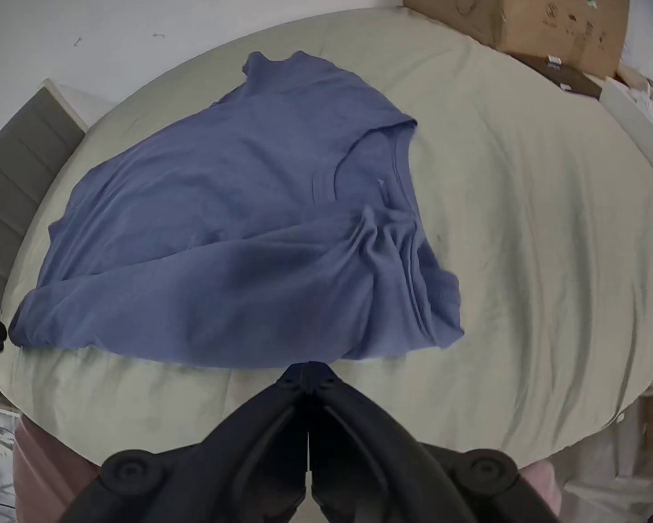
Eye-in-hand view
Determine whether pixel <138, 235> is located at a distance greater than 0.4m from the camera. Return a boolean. False
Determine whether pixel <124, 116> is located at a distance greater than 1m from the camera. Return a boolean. False
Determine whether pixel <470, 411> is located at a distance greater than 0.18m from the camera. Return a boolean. False
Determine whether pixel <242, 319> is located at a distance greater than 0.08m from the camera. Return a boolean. True
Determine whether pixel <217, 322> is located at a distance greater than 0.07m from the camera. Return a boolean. True
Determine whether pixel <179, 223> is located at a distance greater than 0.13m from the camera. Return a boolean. True
